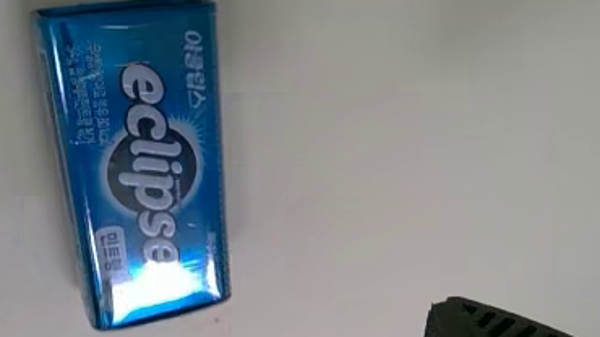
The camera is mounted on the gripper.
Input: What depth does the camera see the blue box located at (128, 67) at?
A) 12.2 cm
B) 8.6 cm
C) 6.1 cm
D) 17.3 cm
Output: A
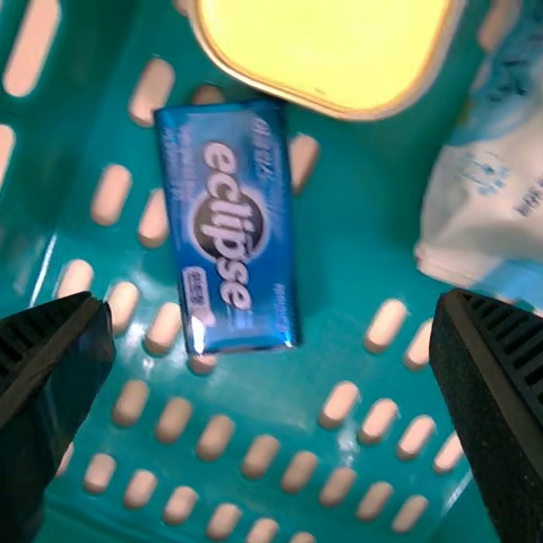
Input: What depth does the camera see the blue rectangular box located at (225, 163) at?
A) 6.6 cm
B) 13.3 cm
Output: B
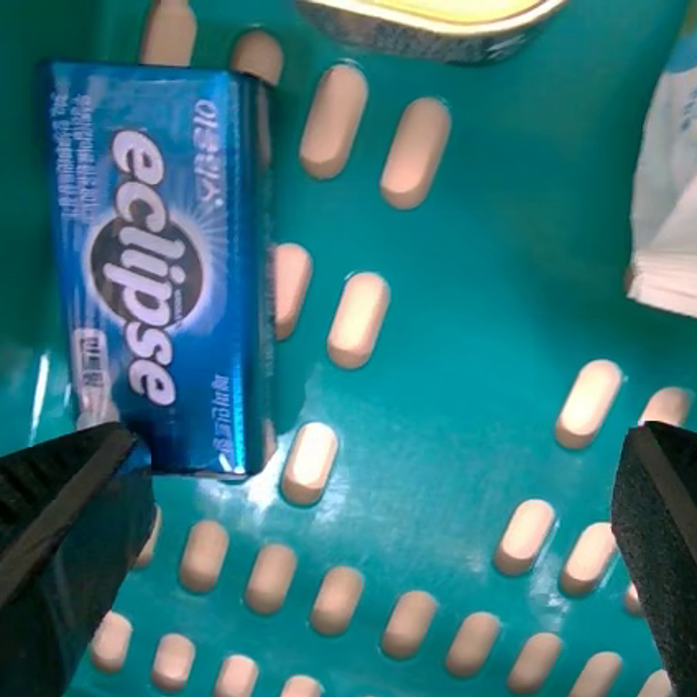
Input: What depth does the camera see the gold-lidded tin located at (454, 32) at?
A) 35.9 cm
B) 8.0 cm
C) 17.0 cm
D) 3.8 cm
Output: B
